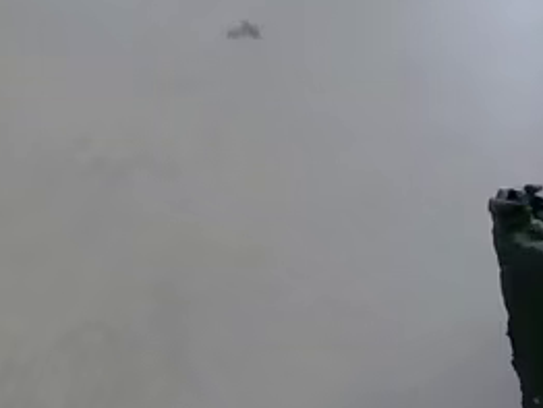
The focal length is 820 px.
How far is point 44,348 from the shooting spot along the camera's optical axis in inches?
6.19

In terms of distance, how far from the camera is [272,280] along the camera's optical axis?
16.7 centimetres

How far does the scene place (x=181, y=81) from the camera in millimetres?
208

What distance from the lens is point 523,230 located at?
0.097 meters

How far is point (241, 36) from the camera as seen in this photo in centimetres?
22.0

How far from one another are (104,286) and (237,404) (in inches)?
1.48

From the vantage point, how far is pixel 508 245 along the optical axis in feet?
0.324

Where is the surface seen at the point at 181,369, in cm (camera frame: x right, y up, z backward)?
(-1.7, -3.1, -15.5)

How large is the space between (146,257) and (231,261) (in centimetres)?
1.8

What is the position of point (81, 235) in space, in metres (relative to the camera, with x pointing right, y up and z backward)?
(-0.041, -0.007, -0.176)

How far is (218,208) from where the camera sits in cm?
18.0

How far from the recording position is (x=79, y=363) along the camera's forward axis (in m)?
0.155

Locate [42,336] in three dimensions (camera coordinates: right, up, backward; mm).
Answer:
(-45, -26, -159)

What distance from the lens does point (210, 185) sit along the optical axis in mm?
185
